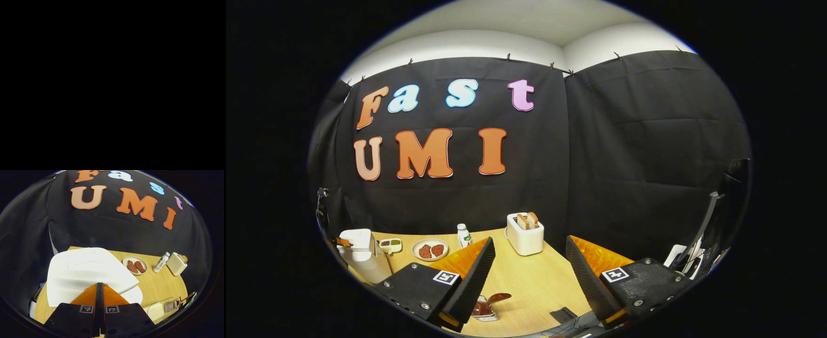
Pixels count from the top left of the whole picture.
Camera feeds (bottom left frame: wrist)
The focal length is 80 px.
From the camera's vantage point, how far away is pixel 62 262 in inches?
7.38

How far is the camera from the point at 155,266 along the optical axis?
49.9 cm

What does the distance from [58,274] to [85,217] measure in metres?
0.554

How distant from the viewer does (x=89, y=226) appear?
577 millimetres

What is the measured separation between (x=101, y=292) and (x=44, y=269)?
93.3 cm

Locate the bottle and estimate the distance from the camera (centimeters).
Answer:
(161,262), 44.4 centimeters

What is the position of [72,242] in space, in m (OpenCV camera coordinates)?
(-0.397, -0.136, 0.673)

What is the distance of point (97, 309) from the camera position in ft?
0.198

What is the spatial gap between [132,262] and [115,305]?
0.466 m

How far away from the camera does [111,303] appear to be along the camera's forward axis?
0.253ft

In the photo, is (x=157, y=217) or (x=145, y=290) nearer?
(x=145, y=290)

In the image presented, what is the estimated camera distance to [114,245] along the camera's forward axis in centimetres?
70.5

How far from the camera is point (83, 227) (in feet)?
1.898

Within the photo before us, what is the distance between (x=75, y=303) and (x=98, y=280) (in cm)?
9.9

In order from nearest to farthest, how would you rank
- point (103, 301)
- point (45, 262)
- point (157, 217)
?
point (103, 301)
point (157, 217)
point (45, 262)

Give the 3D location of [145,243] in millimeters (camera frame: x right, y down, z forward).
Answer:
(348, -118, 704)

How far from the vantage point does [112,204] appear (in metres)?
0.461

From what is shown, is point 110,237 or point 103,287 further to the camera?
point 110,237
